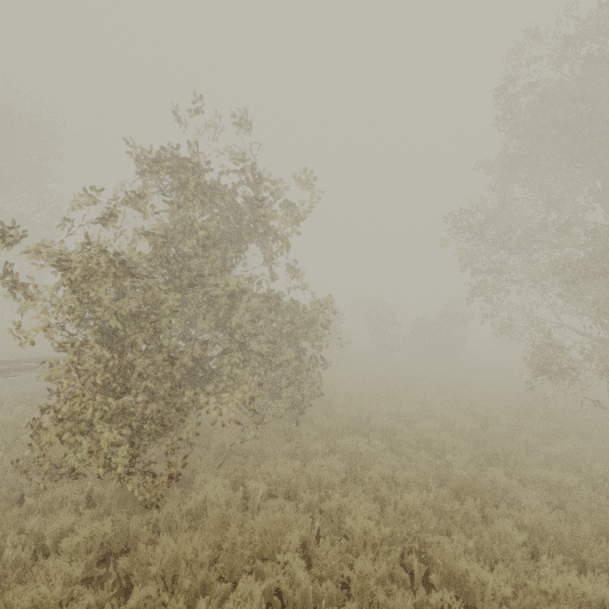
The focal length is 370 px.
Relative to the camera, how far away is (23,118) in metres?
24.8

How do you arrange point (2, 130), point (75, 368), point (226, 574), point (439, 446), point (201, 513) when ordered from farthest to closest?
1. point (2, 130)
2. point (439, 446)
3. point (201, 513)
4. point (75, 368)
5. point (226, 574)

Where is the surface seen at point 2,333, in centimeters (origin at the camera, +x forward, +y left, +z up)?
(2506, 1963, -183)

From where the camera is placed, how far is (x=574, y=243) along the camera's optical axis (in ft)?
42.8

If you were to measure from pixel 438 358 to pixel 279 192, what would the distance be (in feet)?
73.4

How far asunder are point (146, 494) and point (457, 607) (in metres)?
4.49

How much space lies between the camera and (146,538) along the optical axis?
532 centimetres

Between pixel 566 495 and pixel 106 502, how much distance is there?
325 inches

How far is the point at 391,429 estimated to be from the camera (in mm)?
10378

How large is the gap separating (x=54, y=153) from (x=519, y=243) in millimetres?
30587

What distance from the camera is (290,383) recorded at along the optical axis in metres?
9.78

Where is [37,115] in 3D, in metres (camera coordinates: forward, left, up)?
(25.16, 17.97, 12.76)

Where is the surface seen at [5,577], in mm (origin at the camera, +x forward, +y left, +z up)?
(4702, 3564, -3260)

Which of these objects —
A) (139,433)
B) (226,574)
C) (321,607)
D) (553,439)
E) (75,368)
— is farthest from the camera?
(553,439)

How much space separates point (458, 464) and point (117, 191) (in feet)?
31.5

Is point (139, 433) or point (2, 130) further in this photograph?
point (2, 130)

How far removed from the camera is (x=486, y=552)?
17.7 ft

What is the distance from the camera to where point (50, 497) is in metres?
6.07

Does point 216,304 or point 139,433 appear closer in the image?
point 139,433

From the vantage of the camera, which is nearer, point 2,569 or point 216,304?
point 2,569

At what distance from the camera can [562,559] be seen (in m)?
5.30

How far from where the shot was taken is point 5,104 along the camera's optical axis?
2399 cm

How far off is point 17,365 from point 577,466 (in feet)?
59.7
